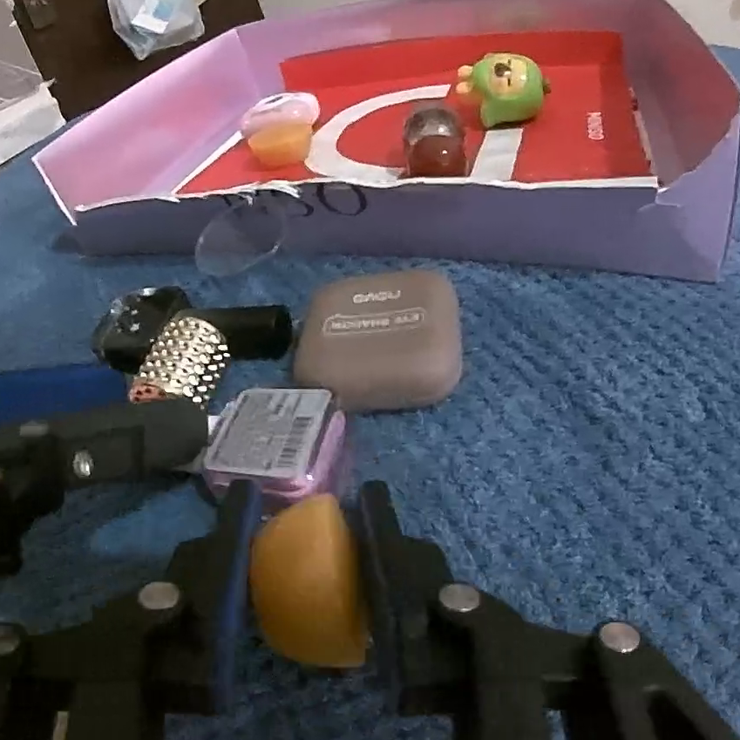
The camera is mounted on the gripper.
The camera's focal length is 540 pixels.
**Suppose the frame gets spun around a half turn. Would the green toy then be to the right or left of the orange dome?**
left

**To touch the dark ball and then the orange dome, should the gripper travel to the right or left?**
left

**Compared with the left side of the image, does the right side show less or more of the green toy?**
more

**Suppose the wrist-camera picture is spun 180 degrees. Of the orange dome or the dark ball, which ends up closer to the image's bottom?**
the dark ball

